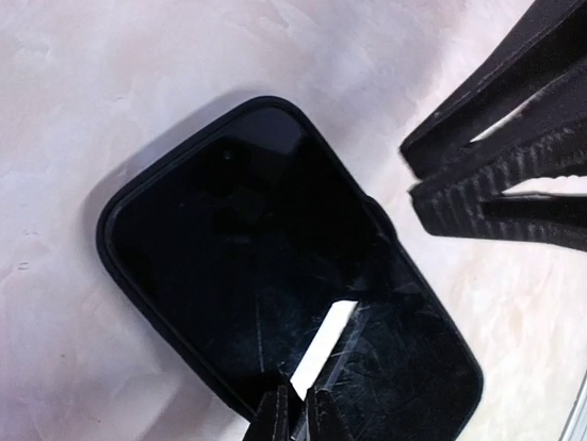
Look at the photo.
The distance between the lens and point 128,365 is 3.9 inches.
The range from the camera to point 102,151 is 4.0 inches.
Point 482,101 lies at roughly 2.9 inches from the camera.
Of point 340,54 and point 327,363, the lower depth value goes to point 327,363.
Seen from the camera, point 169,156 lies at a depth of 3.9 inches.
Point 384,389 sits 4.5 inches from the camera.
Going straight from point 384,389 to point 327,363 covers 1.0 inches.
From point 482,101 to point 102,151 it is 4.0 inches.
